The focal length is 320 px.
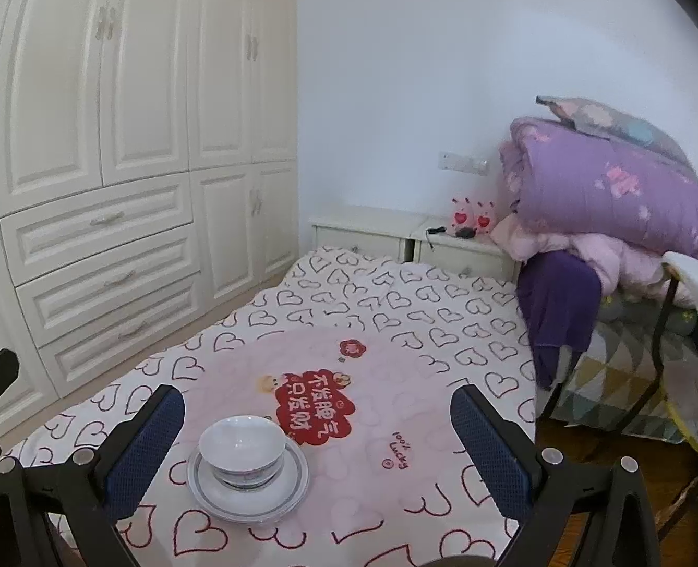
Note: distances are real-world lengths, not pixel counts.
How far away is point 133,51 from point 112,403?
1124 mm

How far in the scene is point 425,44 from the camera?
55.71 inches

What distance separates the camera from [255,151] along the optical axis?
1.48 m

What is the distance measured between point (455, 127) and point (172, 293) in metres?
1.66

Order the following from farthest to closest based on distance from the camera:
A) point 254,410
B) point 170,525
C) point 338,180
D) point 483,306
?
point 338,180, point 483,306, point 254,410, point 170,525

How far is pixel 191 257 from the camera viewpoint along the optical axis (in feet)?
4.08

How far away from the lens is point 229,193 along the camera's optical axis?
54.32 inches

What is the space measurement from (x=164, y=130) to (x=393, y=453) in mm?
1259

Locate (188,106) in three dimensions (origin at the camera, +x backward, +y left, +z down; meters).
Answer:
(-1.029, 0.622, -0.722)

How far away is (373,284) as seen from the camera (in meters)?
1.17

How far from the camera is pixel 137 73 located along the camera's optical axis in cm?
76.1

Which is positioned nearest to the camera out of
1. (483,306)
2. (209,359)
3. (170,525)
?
(170,525)

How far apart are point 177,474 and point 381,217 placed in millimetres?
1471

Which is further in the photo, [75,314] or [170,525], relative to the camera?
[75,314]

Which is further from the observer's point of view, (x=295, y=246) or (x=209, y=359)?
(x=295, y=246)

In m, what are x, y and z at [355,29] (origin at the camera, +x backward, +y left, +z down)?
(-1.453, -0.085, -1.489)

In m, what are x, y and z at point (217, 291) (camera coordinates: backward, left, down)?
(-1.431, 0.621, 0.037)

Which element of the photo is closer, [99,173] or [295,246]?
[99,173]

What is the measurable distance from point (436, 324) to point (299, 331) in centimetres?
41.2

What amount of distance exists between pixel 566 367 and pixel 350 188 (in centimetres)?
150.7

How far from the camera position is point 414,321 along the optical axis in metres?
0.97

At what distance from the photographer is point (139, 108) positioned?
0.83m

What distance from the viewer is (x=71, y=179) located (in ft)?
2.21
